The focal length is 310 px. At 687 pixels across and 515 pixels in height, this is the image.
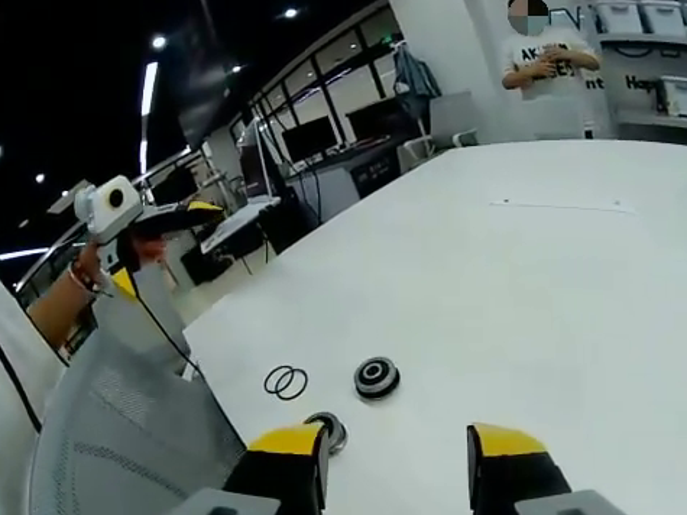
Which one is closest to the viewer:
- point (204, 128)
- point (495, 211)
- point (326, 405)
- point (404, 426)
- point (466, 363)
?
point (404, 426)

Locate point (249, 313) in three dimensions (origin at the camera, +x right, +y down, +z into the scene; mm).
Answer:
(-179, 101, 553)

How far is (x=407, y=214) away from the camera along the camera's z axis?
667mm

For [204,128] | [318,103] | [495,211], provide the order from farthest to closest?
[318,103], [204,128], [495,211]

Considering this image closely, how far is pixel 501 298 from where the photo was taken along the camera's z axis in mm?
310

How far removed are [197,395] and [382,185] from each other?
231.0 centimetres

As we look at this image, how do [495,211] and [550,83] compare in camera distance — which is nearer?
[495,211]

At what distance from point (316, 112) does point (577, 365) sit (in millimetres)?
4966

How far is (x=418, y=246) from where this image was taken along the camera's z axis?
507 mm

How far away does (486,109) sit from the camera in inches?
80.65

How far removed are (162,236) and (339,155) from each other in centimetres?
252.3

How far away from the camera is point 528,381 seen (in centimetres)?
20.5

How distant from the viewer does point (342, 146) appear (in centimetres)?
335.3

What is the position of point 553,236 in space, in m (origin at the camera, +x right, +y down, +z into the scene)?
(0.299, -0.037, 0.367)

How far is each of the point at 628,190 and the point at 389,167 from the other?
7.207 ft

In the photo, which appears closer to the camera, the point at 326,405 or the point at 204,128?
the point at 326,405

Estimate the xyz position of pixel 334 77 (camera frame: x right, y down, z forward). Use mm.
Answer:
(-211, -2607, 3898)

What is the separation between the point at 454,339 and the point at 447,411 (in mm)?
88

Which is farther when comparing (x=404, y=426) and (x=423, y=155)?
(x=423, y=155)

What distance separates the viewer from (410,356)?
29.6 centimetres

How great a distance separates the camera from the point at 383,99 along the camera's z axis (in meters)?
3.30

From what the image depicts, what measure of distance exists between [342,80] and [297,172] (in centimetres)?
208.6

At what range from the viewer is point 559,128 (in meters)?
0.94
